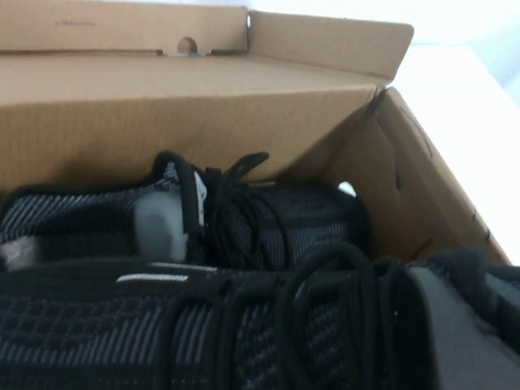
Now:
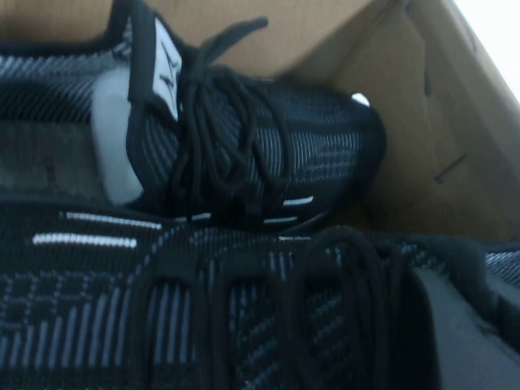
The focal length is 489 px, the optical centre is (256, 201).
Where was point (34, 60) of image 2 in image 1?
[96, 196]
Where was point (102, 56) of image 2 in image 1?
[146, 187]
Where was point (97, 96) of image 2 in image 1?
[139, 210]
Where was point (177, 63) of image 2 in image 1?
[204, 193]
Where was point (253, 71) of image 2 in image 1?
[258, 172]
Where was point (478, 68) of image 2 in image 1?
[435, 173]
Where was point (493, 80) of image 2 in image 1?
[447, 183]
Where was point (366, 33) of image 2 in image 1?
[348, 137]
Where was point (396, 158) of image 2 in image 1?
[379, 238]
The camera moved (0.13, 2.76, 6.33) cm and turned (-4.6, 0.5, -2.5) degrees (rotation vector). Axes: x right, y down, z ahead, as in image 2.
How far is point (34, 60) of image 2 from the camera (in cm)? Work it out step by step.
In image 1: (96, 196)
Lens distortion: small
Corrected for the turn = (96, 196) rotated by (4.6, -0.5, 2.5) degrees = (92, 149)
Disparity in y = 149 - 60 = 89 px
Pixels from centre = 149 - 201 = -52 px
Depth = (focal length × move down - pixels from centre × move ahead) / disparity = (489 × 2.76 - (-52) × 6.33) / 89 = (1349.64 - (-329.16)) / 89 = 1678.8 / 89 = 18.9 cm
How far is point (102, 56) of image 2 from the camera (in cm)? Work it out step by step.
In image 1: (146, 187)
Lens distortion: small
Corrected for the turn = (146, 187) rotated by (4.6, -0.5, 2.5) degrees = (142, 143)
Disparity in y = 143 - 56 = 87 px
Pixels from centre = 143 - 201 = -58 px
Depth = (focal length × move down - pixels from centre × move ahead) / disparity = (489 × 2.76 - (-58) × 6.33) / 87 = (1349.64 - (-367.14)) / 87 = 1716.78 / 87 = 19.7 cm
